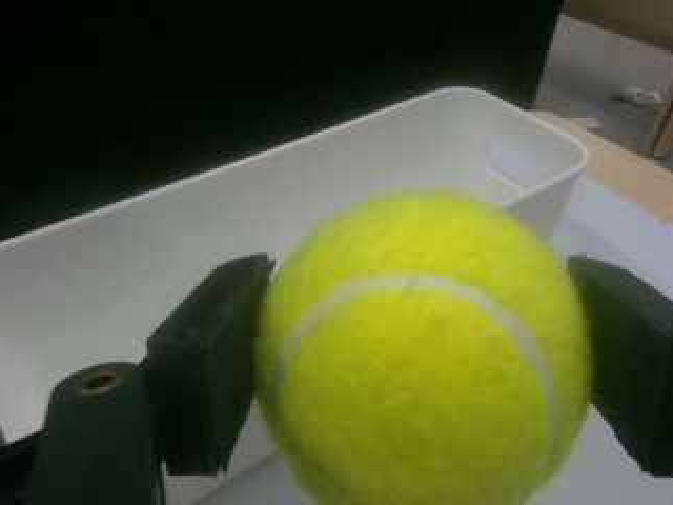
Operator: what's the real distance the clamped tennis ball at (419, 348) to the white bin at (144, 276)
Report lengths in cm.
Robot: roughly 19.1 centimeters
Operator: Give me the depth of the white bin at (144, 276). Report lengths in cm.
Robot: Somewhere near 22.1 centimeters.
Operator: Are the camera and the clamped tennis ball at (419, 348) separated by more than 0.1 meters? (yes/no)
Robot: No.
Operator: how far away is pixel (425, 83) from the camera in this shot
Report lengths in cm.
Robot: Around 137.6 centimeters.
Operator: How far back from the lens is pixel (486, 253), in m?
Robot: Its depth is about 0.064 meters.
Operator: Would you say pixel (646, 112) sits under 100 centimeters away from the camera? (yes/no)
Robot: No.
